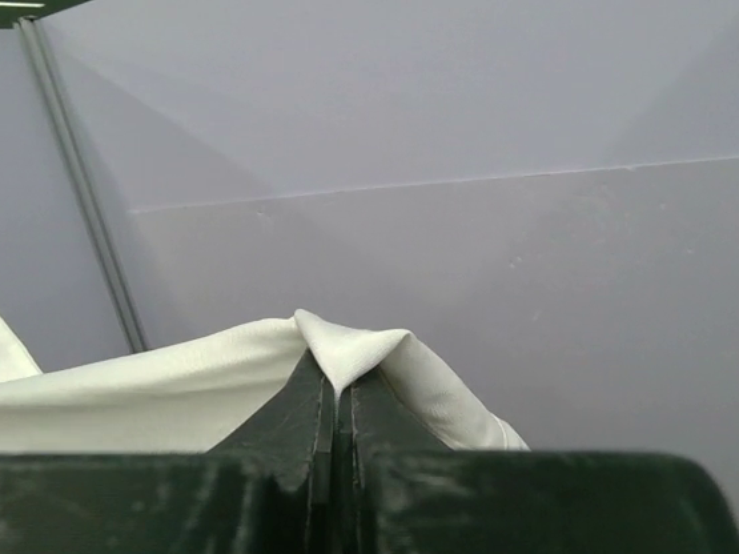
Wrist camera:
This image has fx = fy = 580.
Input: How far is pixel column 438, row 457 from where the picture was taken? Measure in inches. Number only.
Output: 1.4
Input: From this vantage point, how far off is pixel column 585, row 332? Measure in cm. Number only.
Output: 79.1
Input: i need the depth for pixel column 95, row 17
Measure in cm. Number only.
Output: 91.2
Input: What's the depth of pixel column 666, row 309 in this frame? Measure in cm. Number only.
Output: 73.8
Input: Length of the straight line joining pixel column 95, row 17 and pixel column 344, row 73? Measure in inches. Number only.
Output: 17.6
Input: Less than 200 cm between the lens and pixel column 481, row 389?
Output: Yes.
